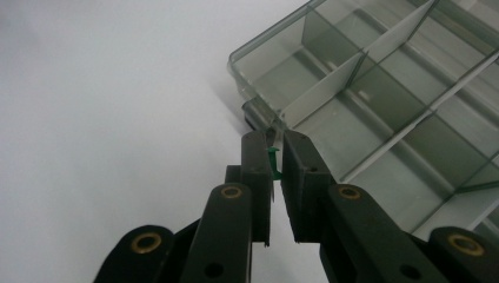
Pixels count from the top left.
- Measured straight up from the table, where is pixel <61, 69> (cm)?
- Approximately 0.0 cm
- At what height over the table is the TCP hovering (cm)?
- Approximately 5.8 cm
